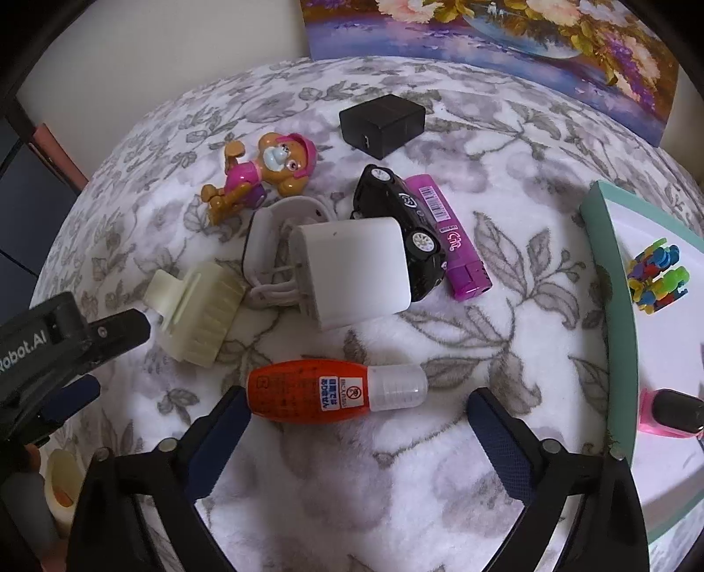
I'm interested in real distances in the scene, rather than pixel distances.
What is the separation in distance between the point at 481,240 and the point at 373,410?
0.106 m

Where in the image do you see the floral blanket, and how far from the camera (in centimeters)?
(440, 461), 10.2 centimeters

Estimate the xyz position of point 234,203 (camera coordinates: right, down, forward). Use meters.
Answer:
(-0.077, -0.067, 0.148)

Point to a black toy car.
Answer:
[405,219]

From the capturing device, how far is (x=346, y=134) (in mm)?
171

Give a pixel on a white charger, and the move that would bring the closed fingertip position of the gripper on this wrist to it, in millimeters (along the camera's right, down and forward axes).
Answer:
(352, 273), offset (-3, -50, -31)

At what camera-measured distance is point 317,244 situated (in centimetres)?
9.3

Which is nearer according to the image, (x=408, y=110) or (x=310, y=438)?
(x=310, y=438)

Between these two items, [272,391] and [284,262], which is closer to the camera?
[272,391]

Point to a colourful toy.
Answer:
(655, 276)

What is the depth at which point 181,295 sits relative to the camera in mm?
125

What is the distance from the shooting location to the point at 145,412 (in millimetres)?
127

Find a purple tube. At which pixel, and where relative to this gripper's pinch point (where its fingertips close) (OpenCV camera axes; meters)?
(453, 237), offset (0.048, -0.073, -0.002)

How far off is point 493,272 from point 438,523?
128 mm

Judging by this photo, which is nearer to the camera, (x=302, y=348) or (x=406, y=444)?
(x=406, y=444)

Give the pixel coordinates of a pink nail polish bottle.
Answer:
(669, 411)

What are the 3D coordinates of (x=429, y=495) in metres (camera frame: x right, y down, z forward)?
(0.033, 0.083, 0.097)

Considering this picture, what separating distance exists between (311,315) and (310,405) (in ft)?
0.117

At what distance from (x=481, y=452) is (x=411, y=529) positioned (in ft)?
0.160

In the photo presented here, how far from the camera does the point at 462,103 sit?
0.176 m

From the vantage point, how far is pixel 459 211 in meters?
0.144

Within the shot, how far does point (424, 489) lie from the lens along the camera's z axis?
9.9cm

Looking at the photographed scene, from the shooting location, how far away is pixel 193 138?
0.772 feet
